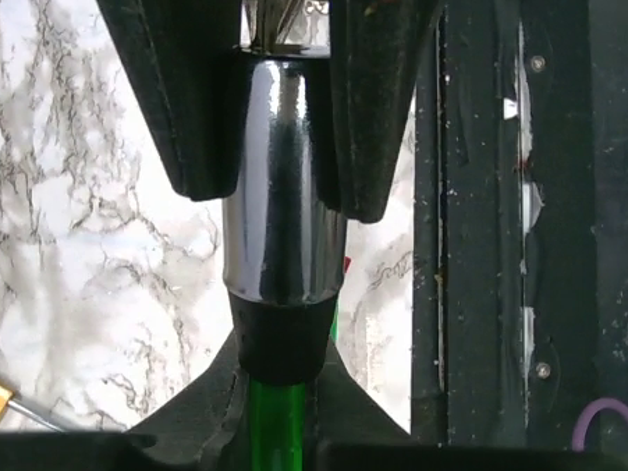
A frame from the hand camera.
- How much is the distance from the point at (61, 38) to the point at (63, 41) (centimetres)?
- 0.2 cm
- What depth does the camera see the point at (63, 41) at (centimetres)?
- 39.4 cm
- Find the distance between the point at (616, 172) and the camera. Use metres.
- 0.443 m
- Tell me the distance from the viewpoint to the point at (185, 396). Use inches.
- 3.8 in
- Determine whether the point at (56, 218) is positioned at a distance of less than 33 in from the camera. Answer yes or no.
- yes
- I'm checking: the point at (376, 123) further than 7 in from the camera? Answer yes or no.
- no
